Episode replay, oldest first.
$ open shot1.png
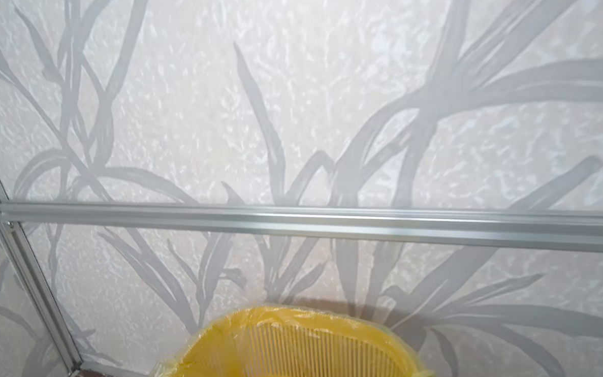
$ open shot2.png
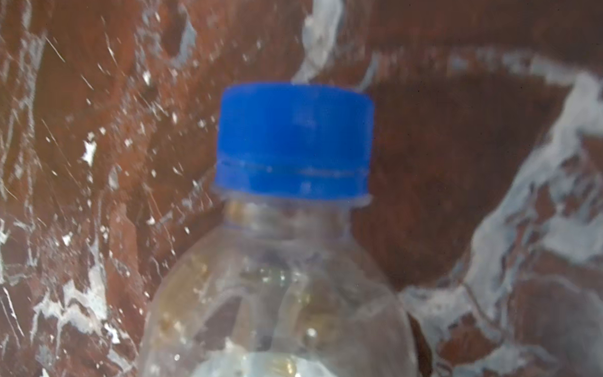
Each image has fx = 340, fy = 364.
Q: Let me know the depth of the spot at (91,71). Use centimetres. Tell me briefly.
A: Roughly 17.2 cm from the viewpoint.
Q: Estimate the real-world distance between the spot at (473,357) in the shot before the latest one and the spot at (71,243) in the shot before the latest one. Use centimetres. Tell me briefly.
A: roughly 73.1 cm
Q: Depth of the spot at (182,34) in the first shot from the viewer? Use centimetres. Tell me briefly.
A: About 44.8 cm from the camera.
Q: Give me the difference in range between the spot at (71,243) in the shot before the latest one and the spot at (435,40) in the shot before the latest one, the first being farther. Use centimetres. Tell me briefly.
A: Roughly 24.8 cm farther from the camera.
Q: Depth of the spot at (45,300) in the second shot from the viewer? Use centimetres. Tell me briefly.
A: Close to 18.6 cm.
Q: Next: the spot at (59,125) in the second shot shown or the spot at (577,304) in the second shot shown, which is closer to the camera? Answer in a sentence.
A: The spot at (577,304) in the second shot shown is closer to the camera.
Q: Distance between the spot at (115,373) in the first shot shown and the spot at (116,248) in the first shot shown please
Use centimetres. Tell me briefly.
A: They're about 32.2 cm apart.
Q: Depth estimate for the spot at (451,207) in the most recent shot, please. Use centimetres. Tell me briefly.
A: Roughly 10.9 cm from the viewpoint.
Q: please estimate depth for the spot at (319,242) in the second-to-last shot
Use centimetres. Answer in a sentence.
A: The spot at (319,242) in the second-to-last shot sits about 49.6 cm away.
